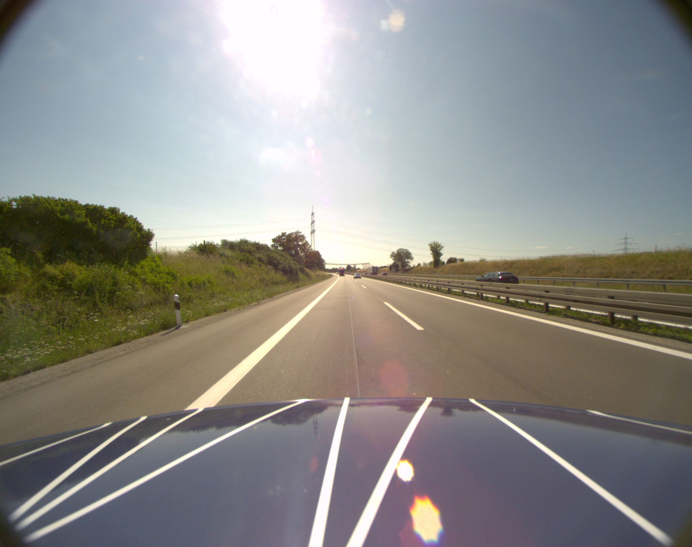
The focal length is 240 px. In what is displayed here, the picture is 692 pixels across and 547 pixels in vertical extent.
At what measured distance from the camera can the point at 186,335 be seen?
7203 millimetres

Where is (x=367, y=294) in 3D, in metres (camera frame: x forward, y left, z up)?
(17.98, -1.51, -1.37)

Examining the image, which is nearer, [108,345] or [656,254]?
[108,345]

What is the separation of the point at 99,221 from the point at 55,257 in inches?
87.2

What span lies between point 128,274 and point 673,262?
36.2 m

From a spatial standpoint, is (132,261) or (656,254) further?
(656,254)

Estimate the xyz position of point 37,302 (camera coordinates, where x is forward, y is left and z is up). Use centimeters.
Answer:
(735, 936, -80)

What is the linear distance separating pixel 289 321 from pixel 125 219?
35.3 feet

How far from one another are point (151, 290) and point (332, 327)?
31.7ft

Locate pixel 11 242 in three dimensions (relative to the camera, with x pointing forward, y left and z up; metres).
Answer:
(8.73, 12.08, 1.19)

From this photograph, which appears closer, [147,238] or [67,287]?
[67,287]

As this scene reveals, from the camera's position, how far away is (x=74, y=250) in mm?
10005

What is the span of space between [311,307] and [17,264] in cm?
1030

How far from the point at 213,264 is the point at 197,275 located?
5.07m

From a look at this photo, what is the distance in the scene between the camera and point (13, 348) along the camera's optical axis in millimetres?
5394

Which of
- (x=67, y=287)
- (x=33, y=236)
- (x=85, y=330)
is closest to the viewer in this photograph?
(x=85, y=330)

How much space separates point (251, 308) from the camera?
12824 millimetres

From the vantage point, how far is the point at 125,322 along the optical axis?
8.32 m

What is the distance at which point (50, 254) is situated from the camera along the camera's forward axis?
9.37 metres

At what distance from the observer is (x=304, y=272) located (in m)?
56.4

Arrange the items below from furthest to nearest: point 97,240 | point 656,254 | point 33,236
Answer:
point 656,254, point 97,240, point 33,236

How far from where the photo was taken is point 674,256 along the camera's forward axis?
1971 cm

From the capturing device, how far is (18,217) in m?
9.08
